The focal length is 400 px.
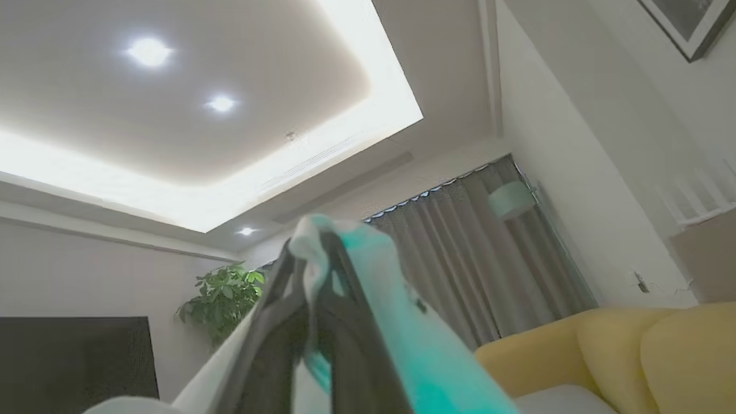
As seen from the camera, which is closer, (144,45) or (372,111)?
(144,45)

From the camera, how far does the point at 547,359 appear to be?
251.2cm

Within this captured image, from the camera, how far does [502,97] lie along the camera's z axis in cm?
283.0

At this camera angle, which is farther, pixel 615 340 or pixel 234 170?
pixel 234 170

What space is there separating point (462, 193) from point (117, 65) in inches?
112.64

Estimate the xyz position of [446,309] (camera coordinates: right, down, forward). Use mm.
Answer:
(660, 877, 3501)

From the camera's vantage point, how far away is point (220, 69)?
6.719 feet

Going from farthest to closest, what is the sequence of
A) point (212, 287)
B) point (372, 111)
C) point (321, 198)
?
point (321, 198), point (212, 287), point (372, 111)

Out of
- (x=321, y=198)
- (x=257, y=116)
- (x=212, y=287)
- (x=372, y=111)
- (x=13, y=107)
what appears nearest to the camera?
(x=13, y=107)

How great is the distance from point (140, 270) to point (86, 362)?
92.9 centimetres

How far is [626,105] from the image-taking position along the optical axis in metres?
1.593

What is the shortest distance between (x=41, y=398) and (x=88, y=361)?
0.348 meters

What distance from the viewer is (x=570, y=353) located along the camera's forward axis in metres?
2.475

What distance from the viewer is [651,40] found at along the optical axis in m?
1.466

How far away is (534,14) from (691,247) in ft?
3.625

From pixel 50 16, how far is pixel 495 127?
304.4 cm

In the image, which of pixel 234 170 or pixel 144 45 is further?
pixel 234 170

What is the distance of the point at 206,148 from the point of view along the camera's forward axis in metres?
2.579

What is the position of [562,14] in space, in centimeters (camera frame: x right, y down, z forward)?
(80.4, -79.9, 176.9)

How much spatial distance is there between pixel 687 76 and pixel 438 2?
3.842ft

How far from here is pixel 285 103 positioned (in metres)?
2.452

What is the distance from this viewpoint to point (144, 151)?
2397 mm

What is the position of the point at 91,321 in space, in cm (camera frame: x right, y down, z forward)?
(-174.5, 72.8, 226.4)
